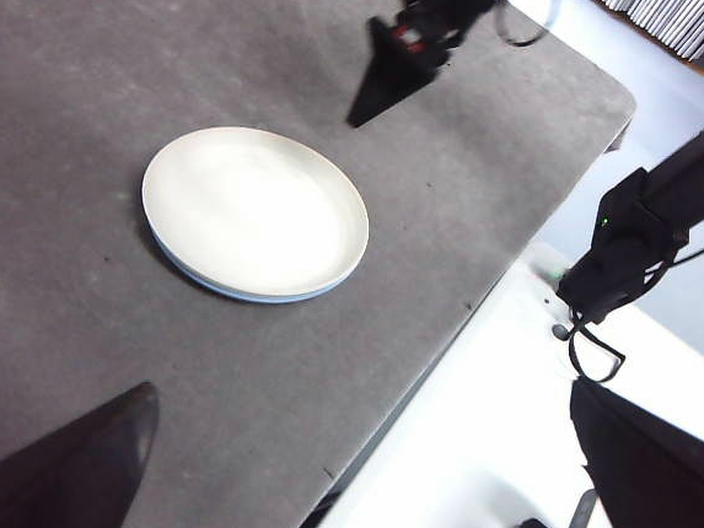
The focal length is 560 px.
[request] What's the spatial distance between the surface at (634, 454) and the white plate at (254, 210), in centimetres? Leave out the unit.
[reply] 47.1
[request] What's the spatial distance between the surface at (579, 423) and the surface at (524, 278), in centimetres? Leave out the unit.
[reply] 50.8
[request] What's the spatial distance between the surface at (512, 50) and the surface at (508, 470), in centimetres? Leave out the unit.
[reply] 69.0
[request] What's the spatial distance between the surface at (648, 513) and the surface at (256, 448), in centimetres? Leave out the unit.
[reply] 35.8
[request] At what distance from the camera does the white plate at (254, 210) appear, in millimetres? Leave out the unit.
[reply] 537
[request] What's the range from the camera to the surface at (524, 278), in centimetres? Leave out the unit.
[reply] 60.5
